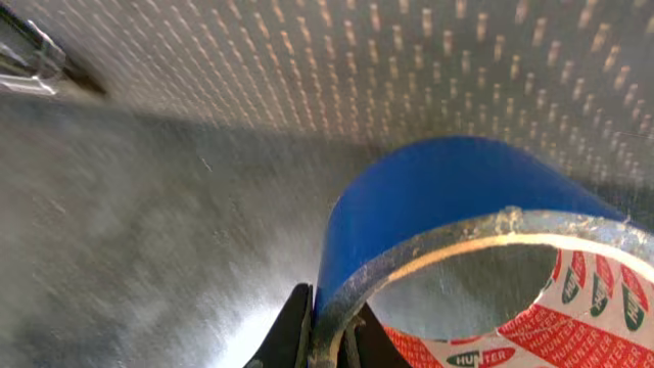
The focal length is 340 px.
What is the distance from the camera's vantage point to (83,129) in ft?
1.20

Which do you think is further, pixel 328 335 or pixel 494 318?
pixel 494 318

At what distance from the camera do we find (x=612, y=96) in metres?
0.18

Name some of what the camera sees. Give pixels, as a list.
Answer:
- blue tape roll (439,199)

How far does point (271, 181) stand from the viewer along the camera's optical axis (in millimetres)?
320

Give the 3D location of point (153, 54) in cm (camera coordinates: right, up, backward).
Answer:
(-12.7, 9.8, -24.6)

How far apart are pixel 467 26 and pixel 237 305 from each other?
10.71 inches

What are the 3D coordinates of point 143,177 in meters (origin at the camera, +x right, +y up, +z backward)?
(-0.186, 0.010, -0.342)

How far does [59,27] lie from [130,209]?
0.17 m

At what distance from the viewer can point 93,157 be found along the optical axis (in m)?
0.36

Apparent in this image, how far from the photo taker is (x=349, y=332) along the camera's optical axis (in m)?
0.07

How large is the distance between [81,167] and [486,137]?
39.8 cm

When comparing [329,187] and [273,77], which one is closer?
[273,77]

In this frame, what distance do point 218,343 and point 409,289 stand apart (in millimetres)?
173

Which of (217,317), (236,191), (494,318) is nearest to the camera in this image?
(494,318)

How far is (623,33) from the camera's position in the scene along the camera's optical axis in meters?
0.15

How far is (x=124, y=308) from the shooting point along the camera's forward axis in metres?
0.31

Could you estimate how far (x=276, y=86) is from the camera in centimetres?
25.2
